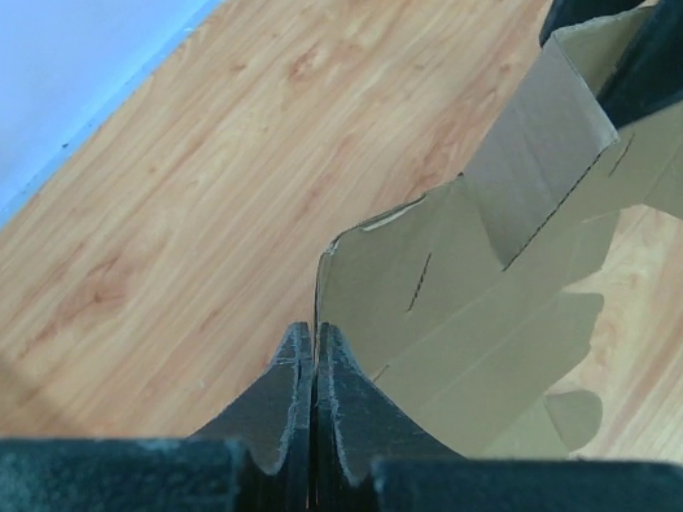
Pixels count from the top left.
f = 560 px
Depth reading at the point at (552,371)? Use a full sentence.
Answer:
Relative to the camera, the point at (552,371) sits at a depth of 41.9 centimeters.
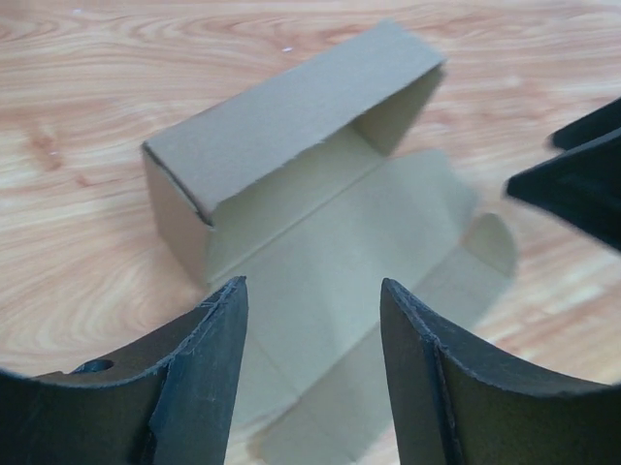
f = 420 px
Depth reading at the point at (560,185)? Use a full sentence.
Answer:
Relative to the camera, the point at (560,185) sits at a depth of 22.3 centimeters.
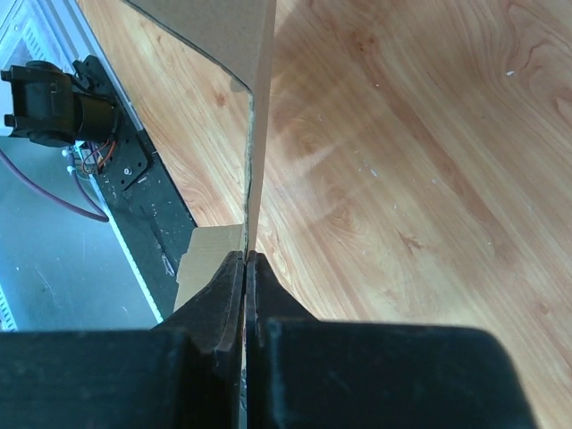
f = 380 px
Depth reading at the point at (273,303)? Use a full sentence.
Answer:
Relative to the camera, the point at (273,303) sits at a depth of 9.0 centimeters.
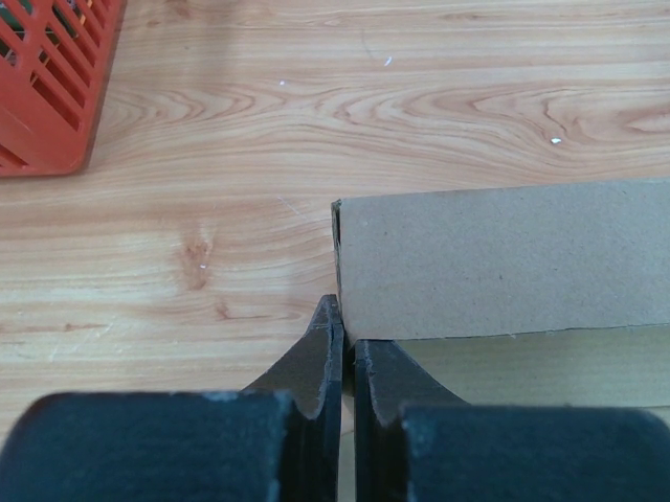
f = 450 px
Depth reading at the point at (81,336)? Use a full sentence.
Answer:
Relative to the camera, the point at (81,336) sits at a depth of 22.0 centimeters.
